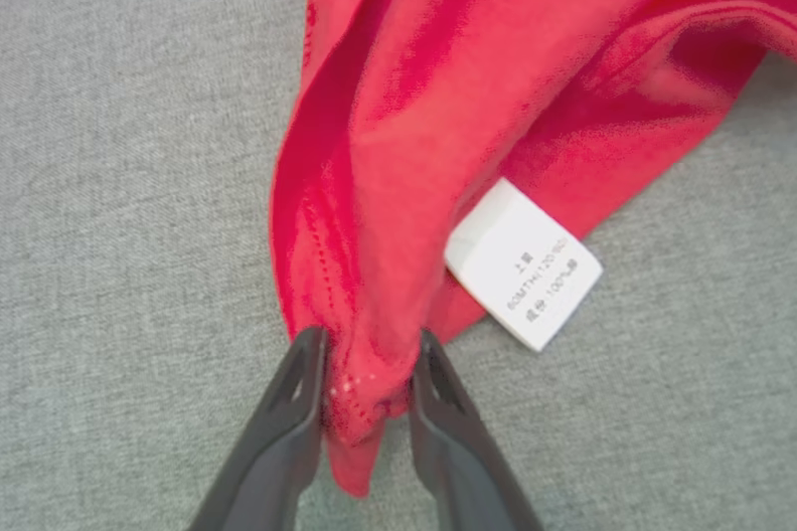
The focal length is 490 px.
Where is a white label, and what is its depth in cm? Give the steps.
Location: (522, 262)
Edge pixels: (483, 307), (555, 222)
Apparent size = √((555 − 483)² + (307 − 222)²) = 111 px
Physical size ≈ 2.6 cm
Depth = focal length × physical size / apparent size = 490 × 2.6 / 111 = 11.5 cm
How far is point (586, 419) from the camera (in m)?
0.107
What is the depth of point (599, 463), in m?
0.105
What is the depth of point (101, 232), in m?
0.131
